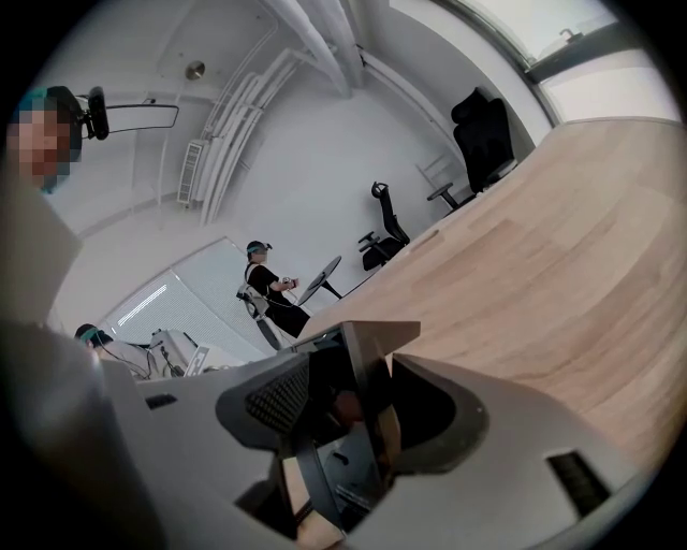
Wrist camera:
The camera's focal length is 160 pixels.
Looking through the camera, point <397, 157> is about 1.57 meters away.
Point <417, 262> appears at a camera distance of 0.41 meters.
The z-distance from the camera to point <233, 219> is 2.40 meters.
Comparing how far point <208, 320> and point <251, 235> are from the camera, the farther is point <251, 235>.
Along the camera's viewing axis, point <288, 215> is 2.18 meters out.
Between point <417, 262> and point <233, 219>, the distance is 3.07 meters.
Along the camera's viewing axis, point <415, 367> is 0.07 meters out.
